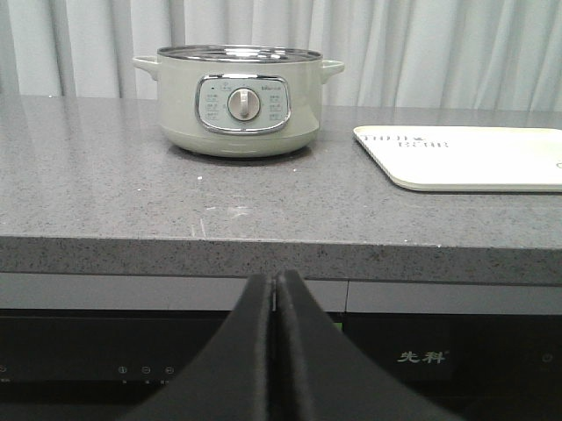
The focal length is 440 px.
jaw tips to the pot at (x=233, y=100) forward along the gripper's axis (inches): 17
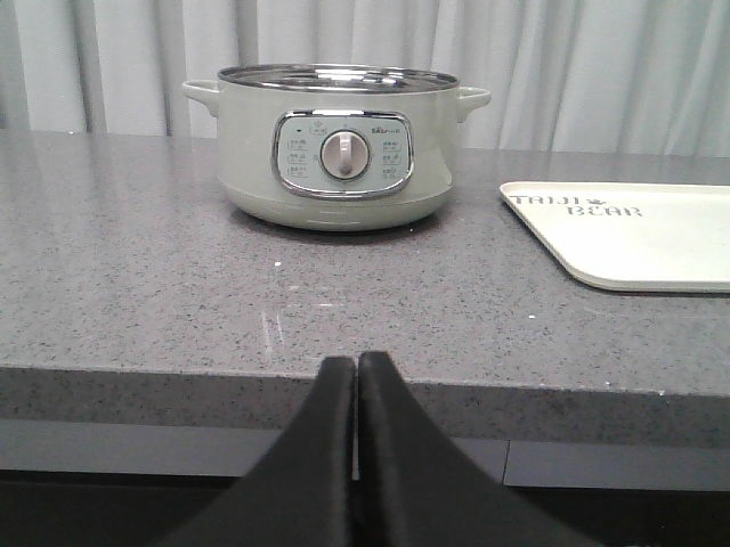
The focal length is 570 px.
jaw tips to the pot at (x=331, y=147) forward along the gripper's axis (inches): 14
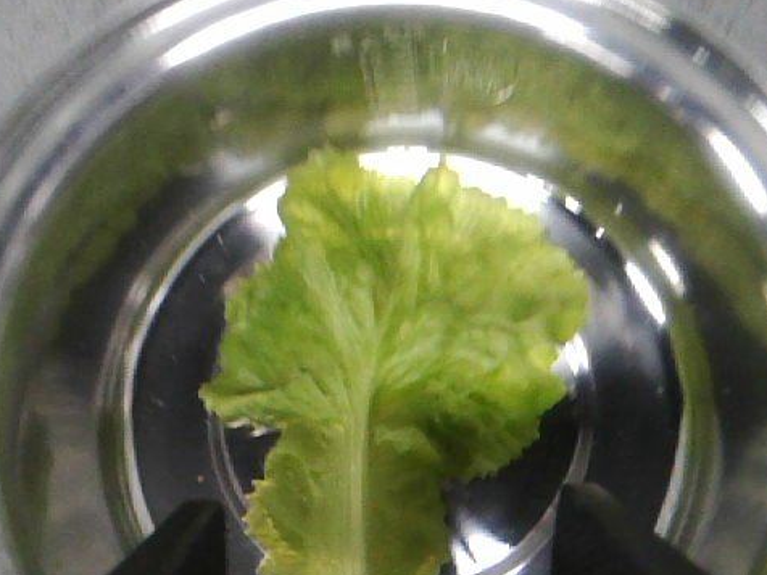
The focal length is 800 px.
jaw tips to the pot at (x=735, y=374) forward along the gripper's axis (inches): 4
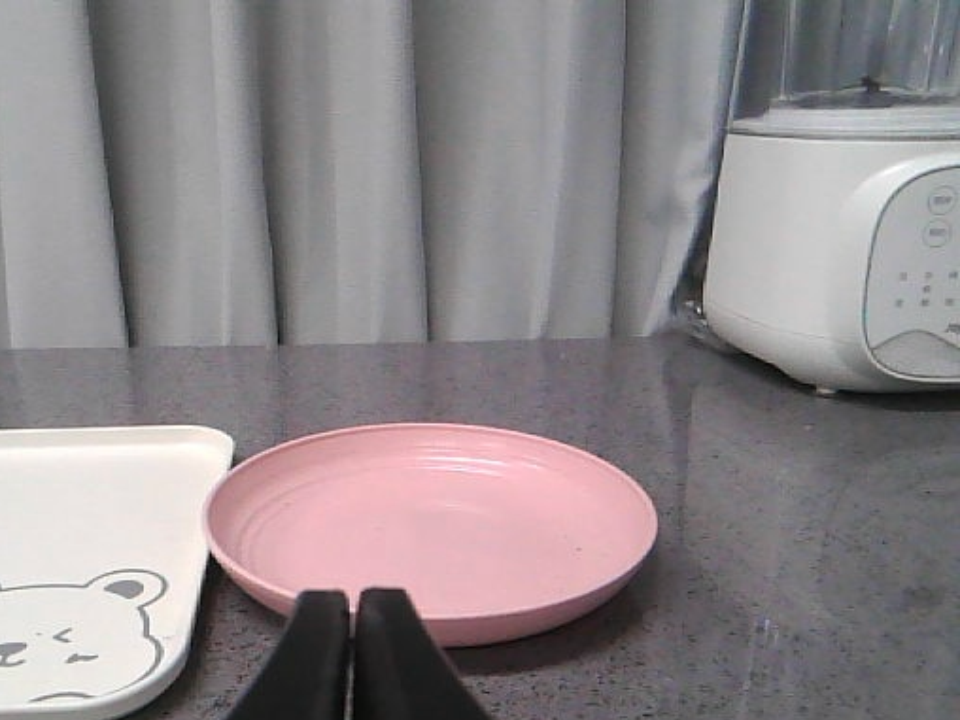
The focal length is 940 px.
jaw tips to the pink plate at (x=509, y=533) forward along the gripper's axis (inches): 11
